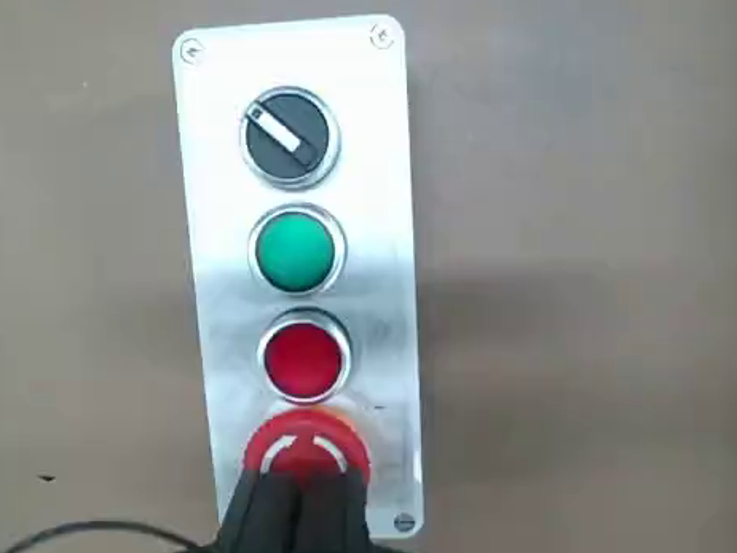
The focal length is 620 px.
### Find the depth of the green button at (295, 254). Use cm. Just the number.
18.4

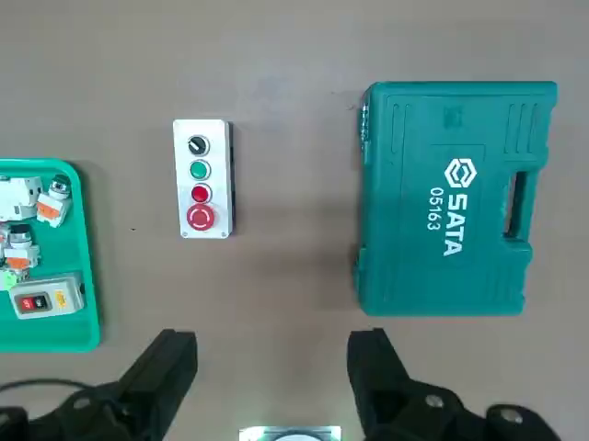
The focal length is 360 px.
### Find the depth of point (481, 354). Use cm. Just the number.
64.6

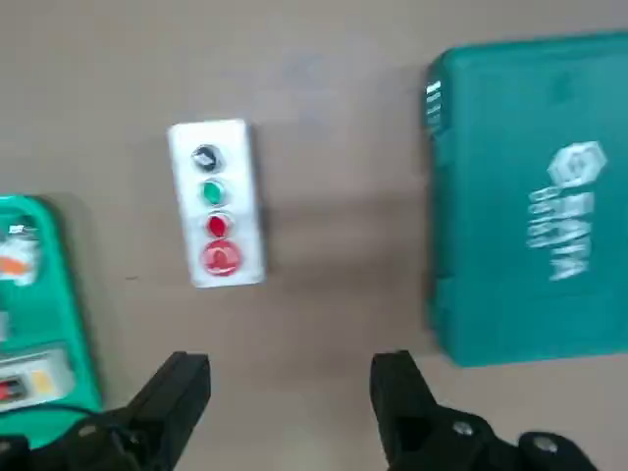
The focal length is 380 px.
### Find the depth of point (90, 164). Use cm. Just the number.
43.6

